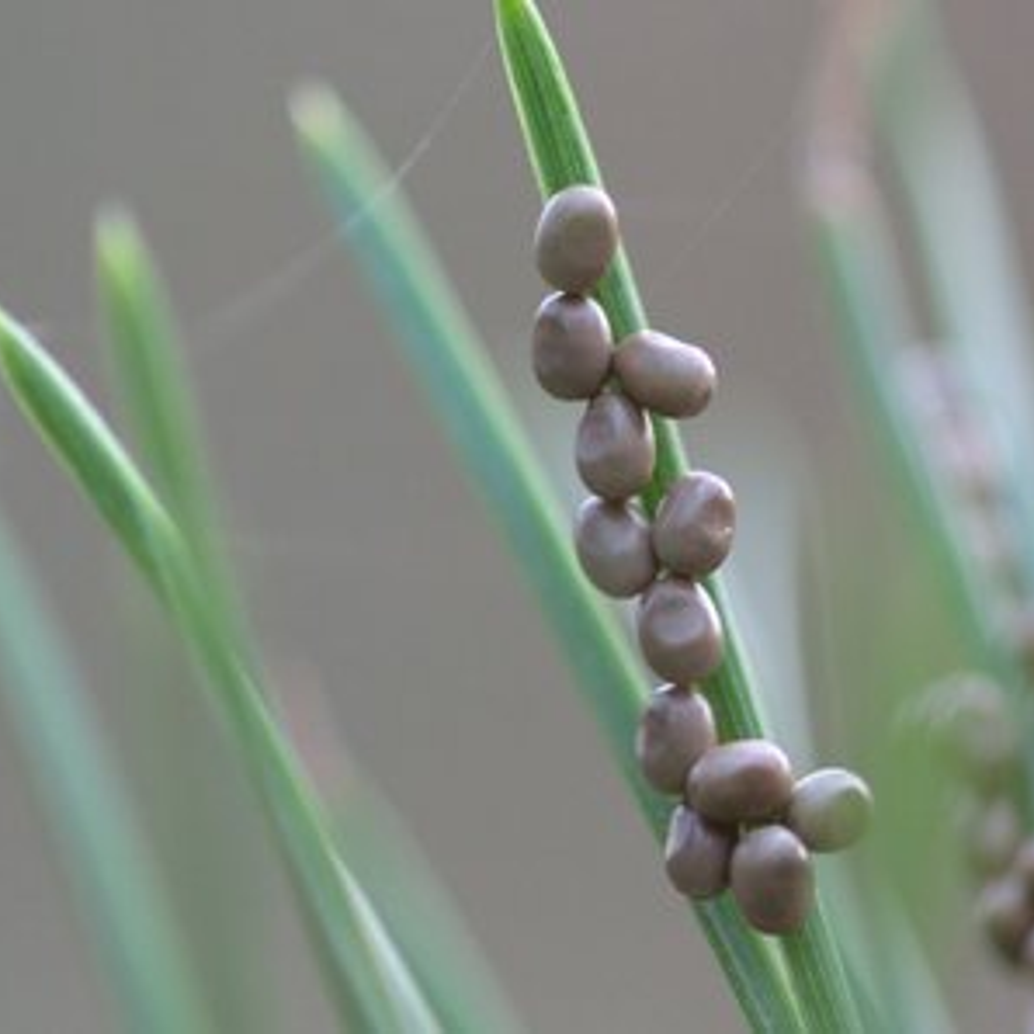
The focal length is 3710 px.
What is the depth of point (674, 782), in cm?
5.8
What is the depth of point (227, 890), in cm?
8.3
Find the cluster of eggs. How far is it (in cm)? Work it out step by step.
Position in the image: (671, 595)
Endpoints: (560, 192), (782, 928)
Span in pixels = √((782 − 560)² + (928 − 192)²) = 769 px
True span ≈ 1.2 cm
Depth = focal length × true span / span in pixels = 3710 × 1.2 / 769 = 5.8 cm
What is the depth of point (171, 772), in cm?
8.3
